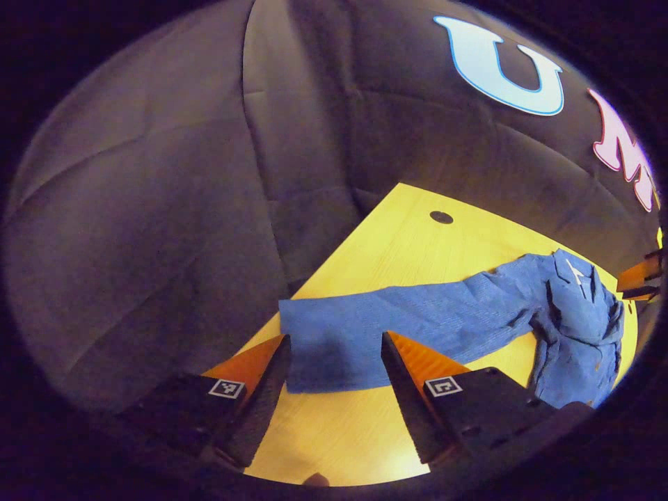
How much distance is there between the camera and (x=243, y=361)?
0.10m

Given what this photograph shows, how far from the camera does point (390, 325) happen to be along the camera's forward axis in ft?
0.71

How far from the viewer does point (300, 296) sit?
26.9 cm

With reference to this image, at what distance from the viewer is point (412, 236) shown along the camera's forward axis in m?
0.37

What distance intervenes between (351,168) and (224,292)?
51.5 cm

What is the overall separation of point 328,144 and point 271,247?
353 millimetres

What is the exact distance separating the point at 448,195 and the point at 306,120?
41.7cm

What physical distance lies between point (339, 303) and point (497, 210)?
49.0cm

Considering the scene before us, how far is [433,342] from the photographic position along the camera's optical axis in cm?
19.1

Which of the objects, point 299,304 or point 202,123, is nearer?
point 299,304

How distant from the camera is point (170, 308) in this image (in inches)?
15.32

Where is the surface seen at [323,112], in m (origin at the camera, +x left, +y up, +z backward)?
(0.025, 0.394, -0.458)

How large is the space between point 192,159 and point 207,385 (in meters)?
0.44

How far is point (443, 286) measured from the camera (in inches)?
9.91

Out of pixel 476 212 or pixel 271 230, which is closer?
pixel 476 212

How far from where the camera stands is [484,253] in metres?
0.33

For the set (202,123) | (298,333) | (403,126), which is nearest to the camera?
(298,333)

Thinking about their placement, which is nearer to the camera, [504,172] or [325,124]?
[504,172]

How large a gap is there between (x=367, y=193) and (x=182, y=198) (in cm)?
49.1

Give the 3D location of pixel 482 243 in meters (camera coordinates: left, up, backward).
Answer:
(-0.282, 0.016, -0.355)

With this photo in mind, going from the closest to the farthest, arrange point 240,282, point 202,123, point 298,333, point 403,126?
point 298,333 → point 202,123 → point 403,126 → point 240,282

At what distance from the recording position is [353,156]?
56.1 centimetres

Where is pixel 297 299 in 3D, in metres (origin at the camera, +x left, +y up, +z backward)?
(0.043, -0.066, -0.254)
